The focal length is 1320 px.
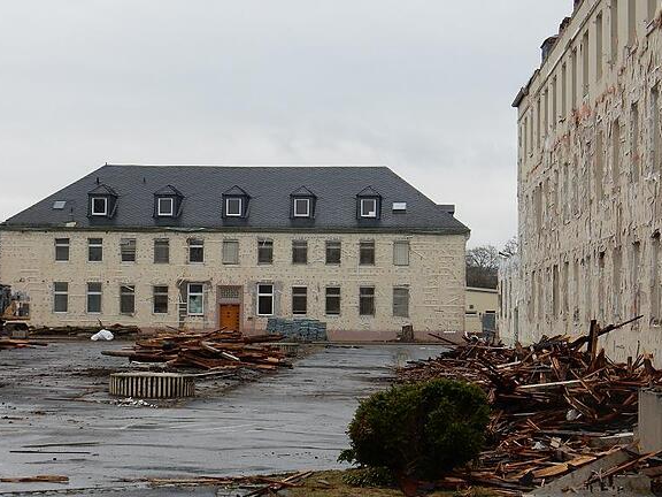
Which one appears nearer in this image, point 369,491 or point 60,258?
point 369,491

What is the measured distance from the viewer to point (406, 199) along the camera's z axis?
253ft

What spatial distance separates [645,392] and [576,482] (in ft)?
10.5

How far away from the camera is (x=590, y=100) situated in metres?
33.9

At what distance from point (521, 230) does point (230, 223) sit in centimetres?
2889

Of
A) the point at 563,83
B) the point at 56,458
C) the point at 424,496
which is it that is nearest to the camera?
the point at 424,496

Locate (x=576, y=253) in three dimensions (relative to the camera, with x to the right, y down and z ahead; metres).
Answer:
(6.79, 0.14, 36.39)

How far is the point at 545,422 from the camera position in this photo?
53.8 feet

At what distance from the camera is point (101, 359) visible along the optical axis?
141ft

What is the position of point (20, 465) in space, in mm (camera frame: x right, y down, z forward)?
(-3271, 2280, 13968)

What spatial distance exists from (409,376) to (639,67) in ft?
29.3

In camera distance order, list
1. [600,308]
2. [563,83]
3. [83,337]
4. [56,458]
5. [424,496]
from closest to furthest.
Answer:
[424,496]
[56,458]
[600,308]
[563,83]
[83,337]

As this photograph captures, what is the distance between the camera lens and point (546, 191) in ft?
141

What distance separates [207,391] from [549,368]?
10743mm

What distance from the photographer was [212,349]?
37.0 metres

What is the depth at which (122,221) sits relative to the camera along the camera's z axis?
76.6 meters

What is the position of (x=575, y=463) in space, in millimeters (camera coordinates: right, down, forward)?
(2047, 1797, 11019)

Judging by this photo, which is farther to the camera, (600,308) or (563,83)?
(563,83)

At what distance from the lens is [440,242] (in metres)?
75.3

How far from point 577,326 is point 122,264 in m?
44.1

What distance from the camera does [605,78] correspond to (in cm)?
3162

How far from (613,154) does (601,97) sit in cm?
229

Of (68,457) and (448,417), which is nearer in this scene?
(448,417)
